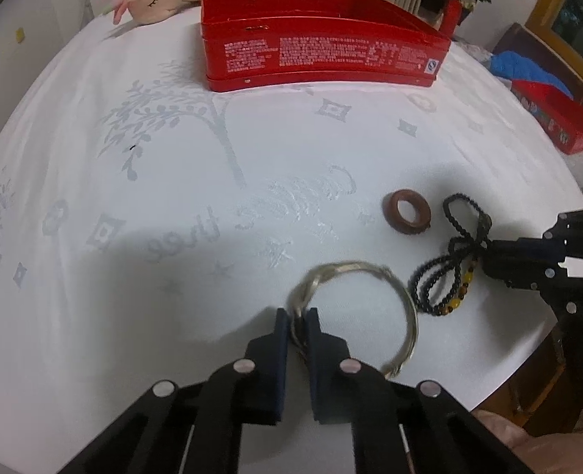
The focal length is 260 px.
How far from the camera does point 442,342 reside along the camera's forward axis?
0.12m

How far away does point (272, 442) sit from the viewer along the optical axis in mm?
96

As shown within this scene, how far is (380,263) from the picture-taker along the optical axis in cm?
13.7

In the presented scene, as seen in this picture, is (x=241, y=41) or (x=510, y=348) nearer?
(x=510, y=348)

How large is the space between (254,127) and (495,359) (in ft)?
0.75

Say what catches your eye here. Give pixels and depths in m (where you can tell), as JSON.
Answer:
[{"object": "open red tin box", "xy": [320, 52], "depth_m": 0.183}, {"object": "twisted silver bangle", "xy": [397, 289]}, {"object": "brown wooden ring", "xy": [406, 211]}, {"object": "blue cloth", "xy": [524, 72]}]

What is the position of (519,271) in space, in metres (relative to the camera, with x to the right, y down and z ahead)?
(0.137, 0.018, 0.111)

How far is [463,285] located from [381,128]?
0.13 meters

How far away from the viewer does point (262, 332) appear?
0.12m

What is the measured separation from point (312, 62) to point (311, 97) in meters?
0.04

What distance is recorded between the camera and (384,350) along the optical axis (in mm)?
117

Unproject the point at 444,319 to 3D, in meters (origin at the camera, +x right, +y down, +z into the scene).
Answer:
(0.087, 0.046, 0.125)

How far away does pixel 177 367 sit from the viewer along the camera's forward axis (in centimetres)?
10.8

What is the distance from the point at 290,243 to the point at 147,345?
0.311 ft

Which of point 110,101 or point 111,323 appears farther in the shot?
point 110,101

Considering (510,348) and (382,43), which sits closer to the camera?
(510,348)

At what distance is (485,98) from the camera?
10.11 inches

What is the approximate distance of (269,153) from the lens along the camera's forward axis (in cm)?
16.6
